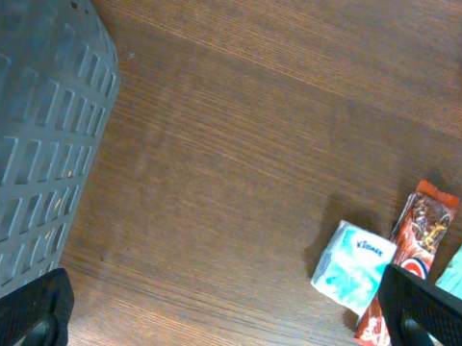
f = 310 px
Lining my fingers up with the long red-brown chocolate bar wrapper at column 431, row 207 takes a sideways move of 19.5 cm right.
The along-axis distance from the fingertips to the long red-brown chocolate bar wrapper at column 431, row 207 works out to 18.3 cm.
